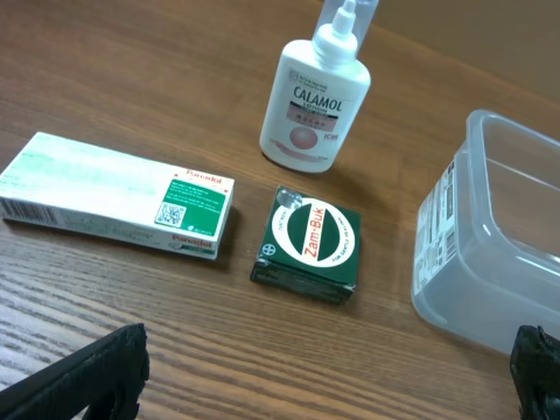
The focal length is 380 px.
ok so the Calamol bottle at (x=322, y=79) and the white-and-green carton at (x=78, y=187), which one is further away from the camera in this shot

The Calamol bottle, it's more distant.

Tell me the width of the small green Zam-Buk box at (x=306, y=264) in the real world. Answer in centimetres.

roughly 6.0 centimetres

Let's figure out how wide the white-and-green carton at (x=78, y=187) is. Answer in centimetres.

My estimate is 5.1 centimetres.

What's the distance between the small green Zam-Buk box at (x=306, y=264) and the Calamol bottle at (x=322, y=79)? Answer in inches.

roughly 4.6 inches

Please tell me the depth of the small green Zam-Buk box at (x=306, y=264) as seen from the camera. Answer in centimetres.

About 22.5 centimetres.

